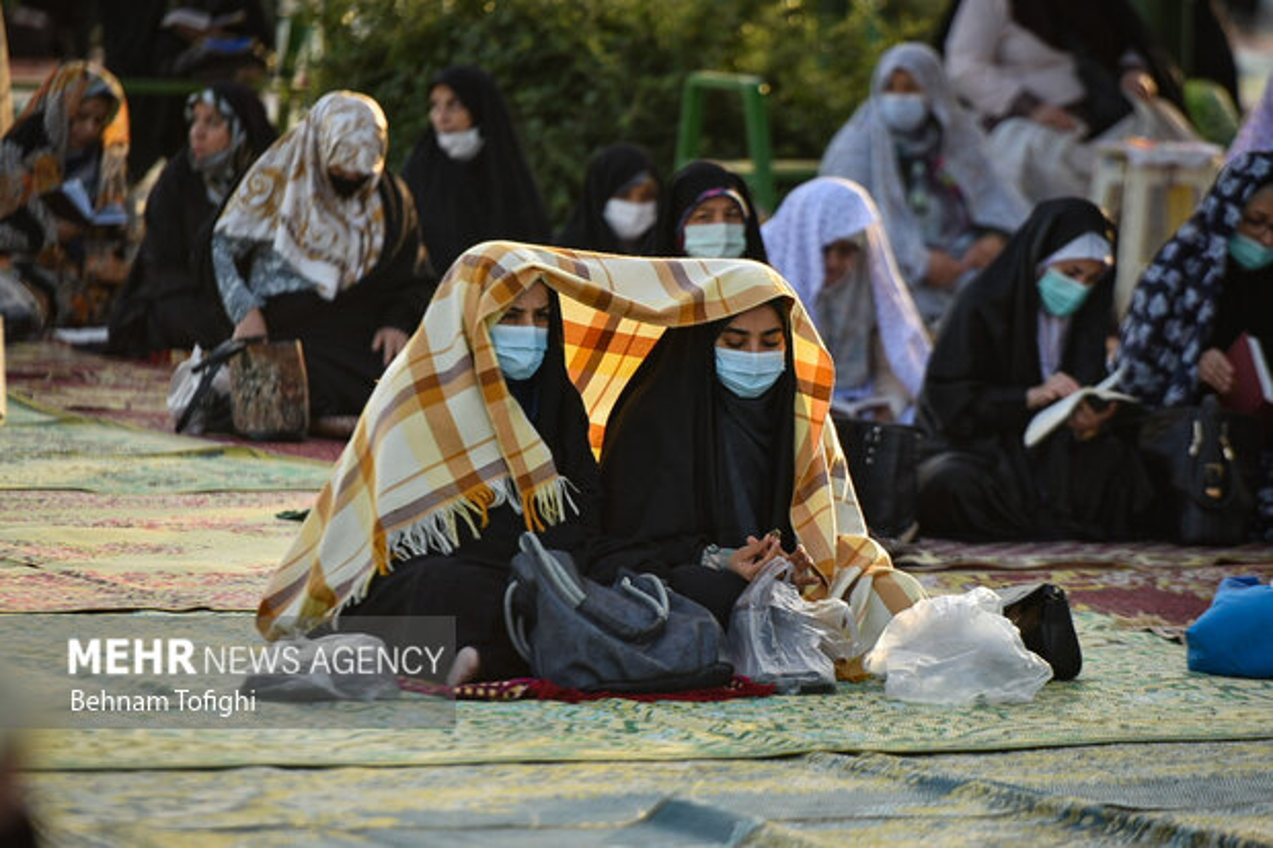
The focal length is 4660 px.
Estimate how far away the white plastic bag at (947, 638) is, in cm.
919.5
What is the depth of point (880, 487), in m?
13.023
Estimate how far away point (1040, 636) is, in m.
9.562
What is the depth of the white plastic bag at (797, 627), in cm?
923.4
